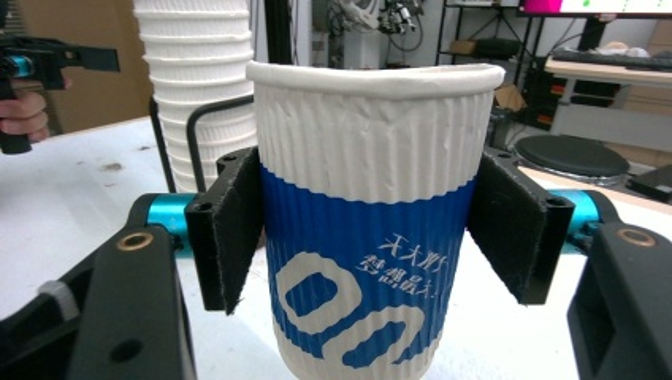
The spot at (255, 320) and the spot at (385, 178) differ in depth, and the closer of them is the spot at (385, 178).
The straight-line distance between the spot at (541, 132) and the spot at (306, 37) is 185 cm.
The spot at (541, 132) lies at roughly 251 cm from the camera.
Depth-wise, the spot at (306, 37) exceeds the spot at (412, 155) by 244 cm.
